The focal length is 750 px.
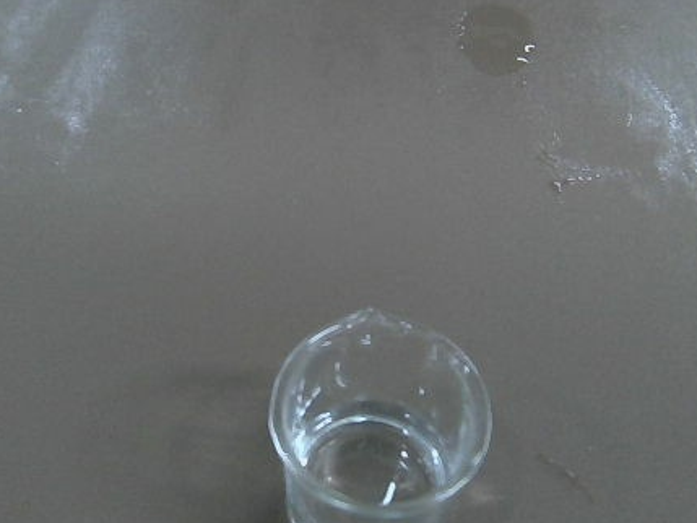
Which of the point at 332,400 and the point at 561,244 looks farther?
the point at 561,244

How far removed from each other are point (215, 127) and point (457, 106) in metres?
0.103

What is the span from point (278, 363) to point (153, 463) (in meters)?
0.050

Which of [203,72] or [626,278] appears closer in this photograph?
[626,278]

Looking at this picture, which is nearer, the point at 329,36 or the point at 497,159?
the point at 497,159

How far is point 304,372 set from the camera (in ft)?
0.788

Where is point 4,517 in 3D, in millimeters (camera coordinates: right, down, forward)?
(-97, 72, 210)

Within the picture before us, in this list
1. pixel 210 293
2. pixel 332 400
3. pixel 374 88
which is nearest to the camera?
pixel 332 400

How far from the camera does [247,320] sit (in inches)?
9.97

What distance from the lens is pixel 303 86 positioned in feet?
1.070

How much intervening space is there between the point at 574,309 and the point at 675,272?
0.142 ft

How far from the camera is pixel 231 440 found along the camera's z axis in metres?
0.227

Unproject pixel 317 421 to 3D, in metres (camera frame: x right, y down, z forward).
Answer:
(-0.010, 0.049, 0.231)

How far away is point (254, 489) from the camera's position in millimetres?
218

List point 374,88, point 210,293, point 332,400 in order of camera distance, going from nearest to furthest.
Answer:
point 332,400, point 210,293, point 374,88

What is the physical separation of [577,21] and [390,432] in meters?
0.234

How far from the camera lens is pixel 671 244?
282mm

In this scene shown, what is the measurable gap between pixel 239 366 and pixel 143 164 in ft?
0.327

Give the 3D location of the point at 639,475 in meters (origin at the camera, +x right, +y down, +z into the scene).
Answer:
(0.087, 0.064, 0.226)

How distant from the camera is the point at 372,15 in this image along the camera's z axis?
1.181 feet

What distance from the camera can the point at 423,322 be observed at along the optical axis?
256 mm

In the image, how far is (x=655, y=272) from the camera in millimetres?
273

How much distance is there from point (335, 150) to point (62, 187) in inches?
4.21
